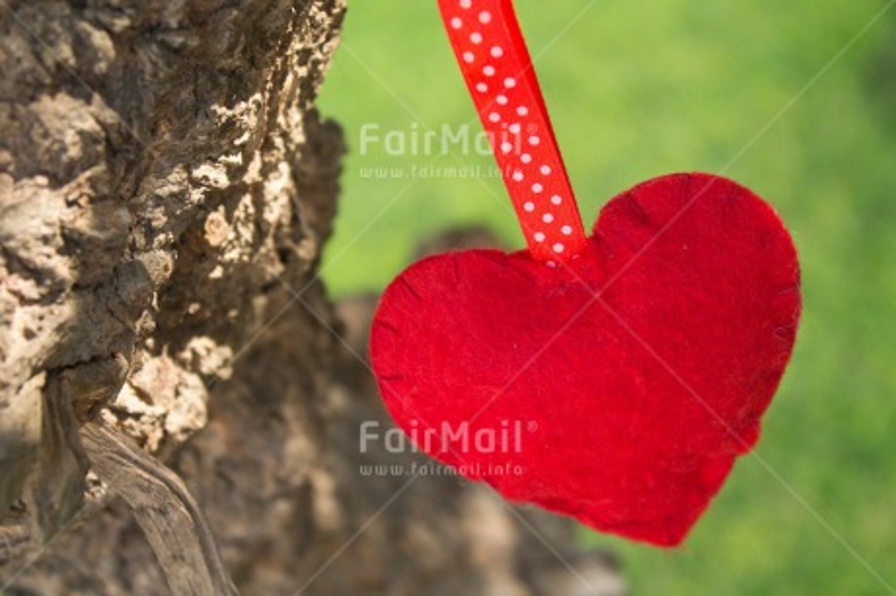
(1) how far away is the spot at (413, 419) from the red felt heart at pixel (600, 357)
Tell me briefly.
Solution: ~0.040 m
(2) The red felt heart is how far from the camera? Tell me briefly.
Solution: Maybe 0.346 m.
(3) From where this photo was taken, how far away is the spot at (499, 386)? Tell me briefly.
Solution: Close to 0.347 m.
